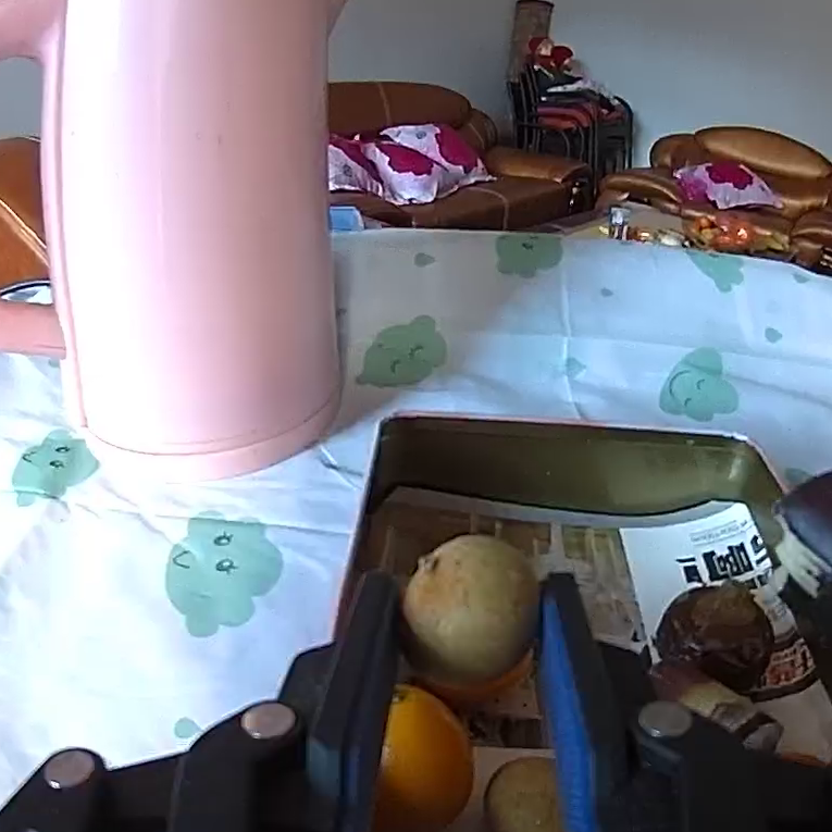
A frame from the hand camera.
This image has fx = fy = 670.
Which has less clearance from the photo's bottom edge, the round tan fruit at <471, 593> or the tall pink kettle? the round tan fruit
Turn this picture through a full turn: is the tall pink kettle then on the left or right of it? left
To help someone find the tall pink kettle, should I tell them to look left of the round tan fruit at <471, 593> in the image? yes
